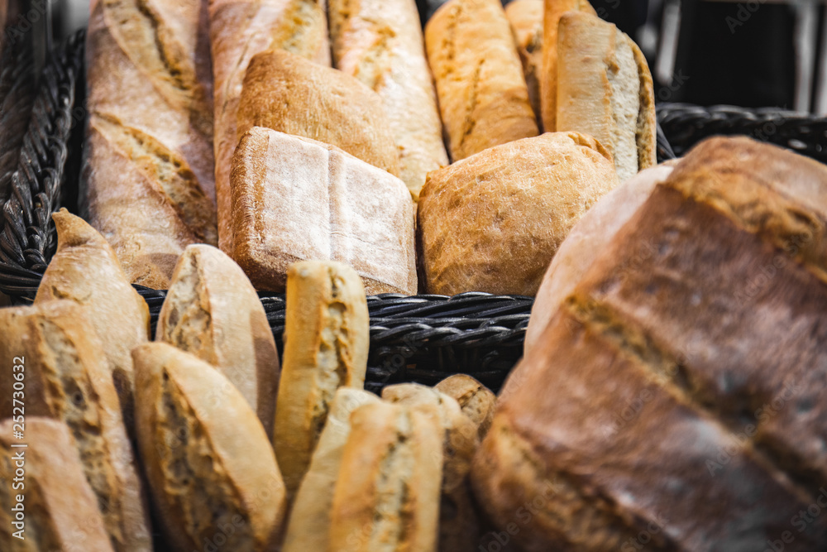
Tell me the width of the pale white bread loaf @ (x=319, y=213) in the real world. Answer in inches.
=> I'd estimate 5.1 inches.
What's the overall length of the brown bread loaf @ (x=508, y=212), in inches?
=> Around 5.9 inches long.
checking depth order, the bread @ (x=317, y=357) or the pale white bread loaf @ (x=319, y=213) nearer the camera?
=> The bread is nearer.
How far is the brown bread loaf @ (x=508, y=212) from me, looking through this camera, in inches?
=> I'd estimate 21.0 inches.
